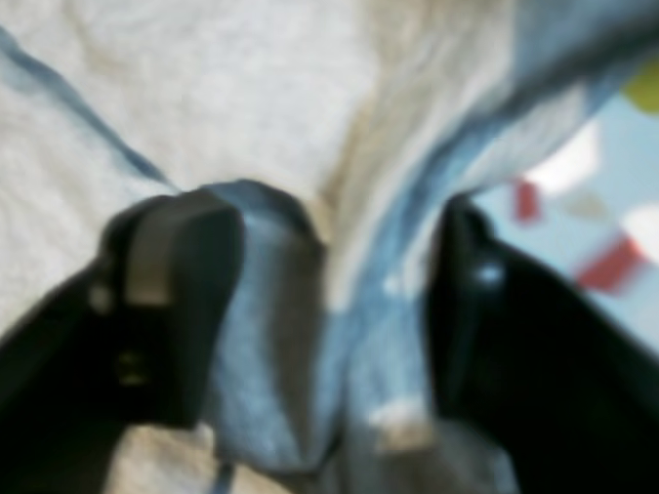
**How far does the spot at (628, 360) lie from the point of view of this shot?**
The camera is 2.6 in from the spot at (628, 360).

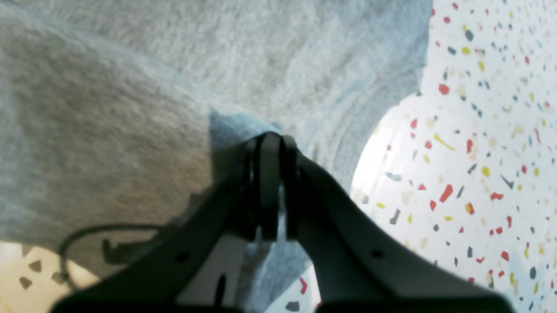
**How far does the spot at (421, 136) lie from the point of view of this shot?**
The camera is 9.2 in from the spot at (421, 136).

